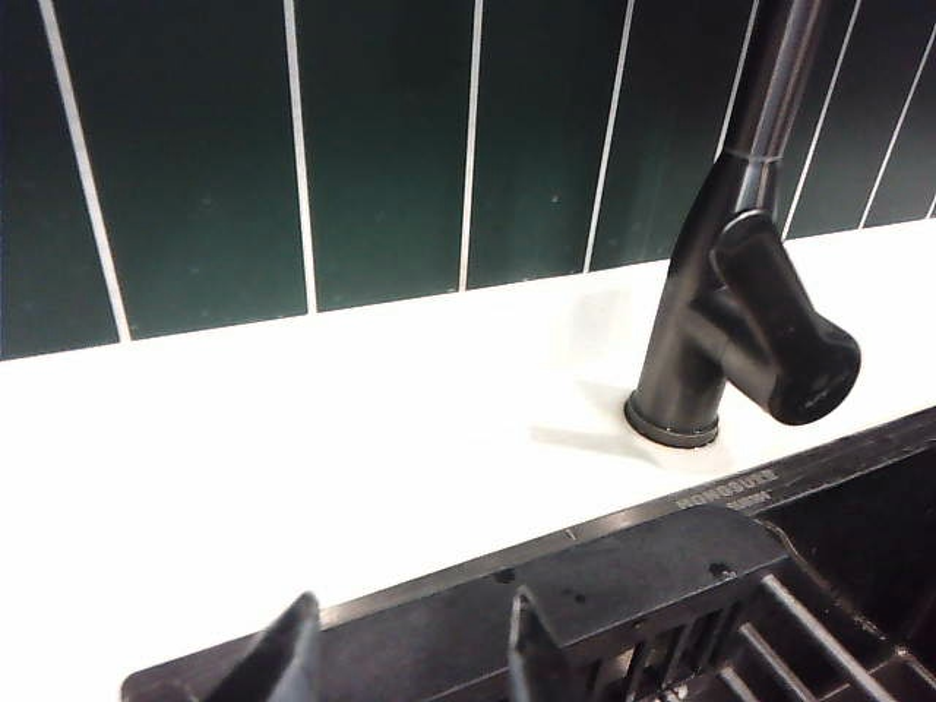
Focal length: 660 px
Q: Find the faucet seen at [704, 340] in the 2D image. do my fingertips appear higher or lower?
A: lower
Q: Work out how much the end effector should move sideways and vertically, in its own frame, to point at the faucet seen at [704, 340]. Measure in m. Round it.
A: right 0.11 metres and down 0.06 metres
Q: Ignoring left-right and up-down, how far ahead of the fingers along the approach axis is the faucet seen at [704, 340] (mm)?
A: 196 millimetres
